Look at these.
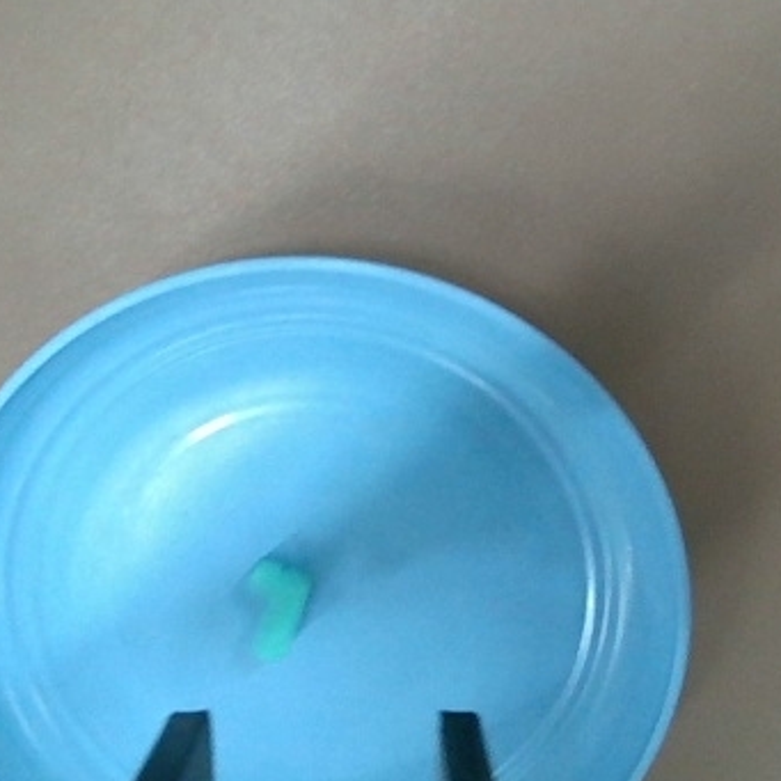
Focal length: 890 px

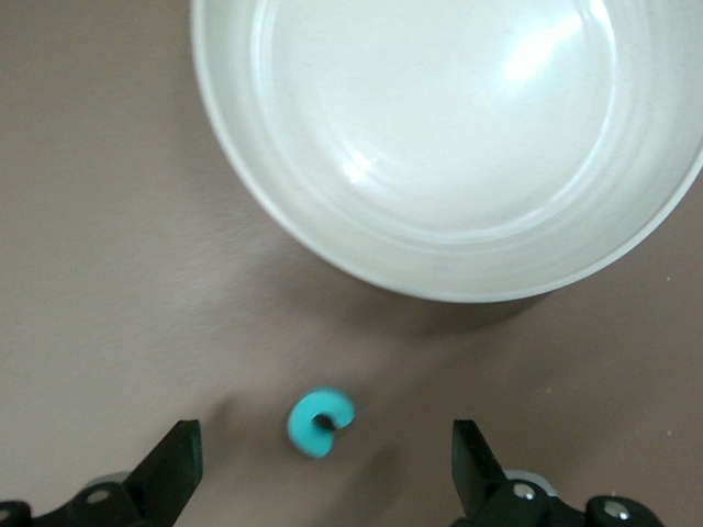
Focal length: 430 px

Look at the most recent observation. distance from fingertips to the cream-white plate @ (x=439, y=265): 78 millimetres
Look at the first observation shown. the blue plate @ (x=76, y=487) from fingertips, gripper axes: 69 millimetres to the left; 40 millimetres up; 72 millimetres forward
